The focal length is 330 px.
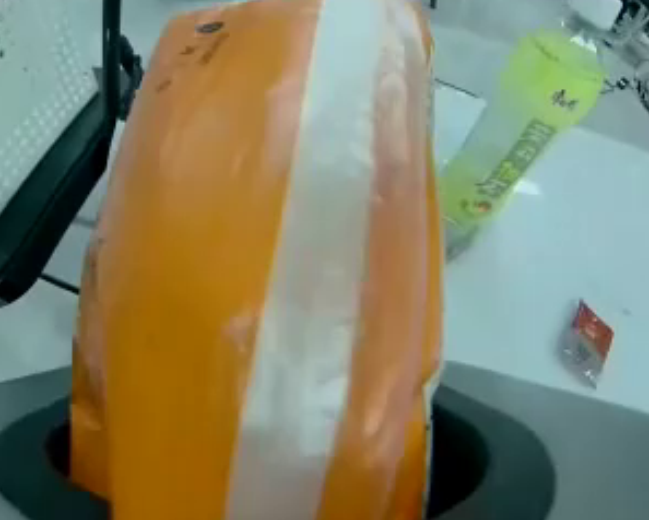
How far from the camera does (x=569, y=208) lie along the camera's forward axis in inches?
13.81

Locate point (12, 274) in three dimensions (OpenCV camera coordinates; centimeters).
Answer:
(-31.7, 3.1, 25.5)

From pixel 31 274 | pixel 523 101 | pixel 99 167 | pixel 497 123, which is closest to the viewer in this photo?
pixel 523 101

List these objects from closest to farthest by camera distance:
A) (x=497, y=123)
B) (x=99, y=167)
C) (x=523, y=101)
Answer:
(x=523, y=101) → (x=497, y=123) → (x=99, y=167)

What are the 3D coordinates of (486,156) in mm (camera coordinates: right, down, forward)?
(127, -75, 240)

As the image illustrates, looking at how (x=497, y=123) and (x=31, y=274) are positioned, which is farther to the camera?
(x=31, y=274)

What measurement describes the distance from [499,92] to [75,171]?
430 millimetres

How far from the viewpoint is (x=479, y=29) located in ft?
4.536

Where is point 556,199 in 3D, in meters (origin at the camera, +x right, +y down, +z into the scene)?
(0.271, -0.058, 0.353)

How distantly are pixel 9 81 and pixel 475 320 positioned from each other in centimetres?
48.8

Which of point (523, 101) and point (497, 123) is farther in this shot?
point (497, 123)

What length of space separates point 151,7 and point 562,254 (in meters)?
1.838

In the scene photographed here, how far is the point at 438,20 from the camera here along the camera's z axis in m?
1.353

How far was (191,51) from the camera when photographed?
0.060m

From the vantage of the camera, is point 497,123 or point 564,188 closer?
point 497,123

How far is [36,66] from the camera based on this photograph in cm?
22.4

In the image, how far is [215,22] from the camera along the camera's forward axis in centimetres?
6.2

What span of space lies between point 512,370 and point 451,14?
1839 millimetres

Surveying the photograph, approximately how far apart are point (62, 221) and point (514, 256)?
1.594ft

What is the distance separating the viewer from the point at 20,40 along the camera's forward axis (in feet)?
0.621

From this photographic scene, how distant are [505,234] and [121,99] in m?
0.454

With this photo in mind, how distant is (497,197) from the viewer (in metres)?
0.266

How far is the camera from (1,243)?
0.248m
